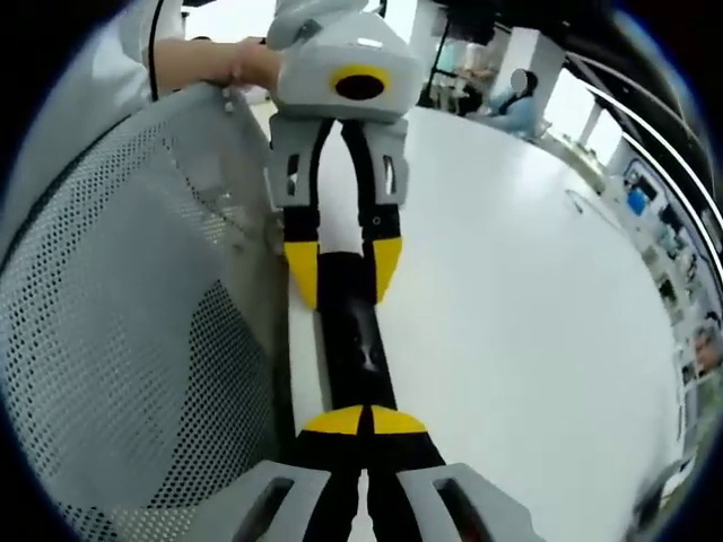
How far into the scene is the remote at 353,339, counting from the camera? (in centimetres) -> 14.7 cm
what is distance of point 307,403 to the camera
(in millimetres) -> 132 mm
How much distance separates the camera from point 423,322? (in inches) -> 6.9 in
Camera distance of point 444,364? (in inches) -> 6.2 in
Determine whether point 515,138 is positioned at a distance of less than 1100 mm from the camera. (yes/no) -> Yes
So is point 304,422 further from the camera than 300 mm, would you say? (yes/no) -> No
